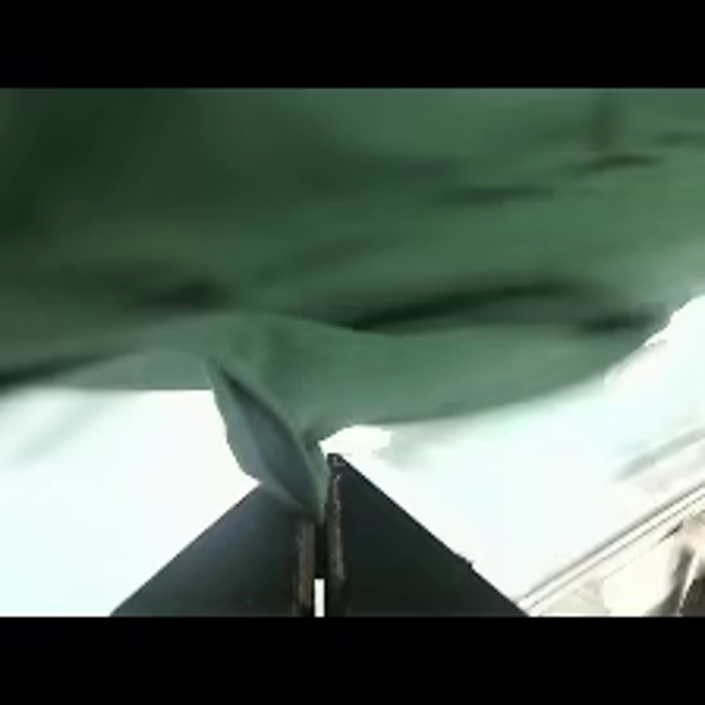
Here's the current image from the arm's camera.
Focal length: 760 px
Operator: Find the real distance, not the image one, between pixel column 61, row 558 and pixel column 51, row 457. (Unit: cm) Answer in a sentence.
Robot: A straight line from pixel column 61, row 558 to pixel column 51, row 457 would be 4.1 cm long.
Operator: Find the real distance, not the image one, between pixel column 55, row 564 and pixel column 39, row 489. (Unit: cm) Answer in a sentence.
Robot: A straight line from pixel column 55, row 564 to pixel column 39, row 489 would be 3.2 cm long.
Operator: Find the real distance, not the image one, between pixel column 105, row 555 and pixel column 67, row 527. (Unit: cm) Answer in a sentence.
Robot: A straight line from pixel column 105, row 555 to pixel column 67, row 527 would be 2.1 cm long.
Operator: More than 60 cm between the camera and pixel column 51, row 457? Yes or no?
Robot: No.
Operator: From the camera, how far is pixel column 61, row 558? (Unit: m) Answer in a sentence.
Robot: The estimated depth of pixel column 61, row 558 from the camera is 0.267 m.
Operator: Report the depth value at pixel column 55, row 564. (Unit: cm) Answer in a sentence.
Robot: The camera sees pixel column 55, row 564 at a depth of 26.6 cm.
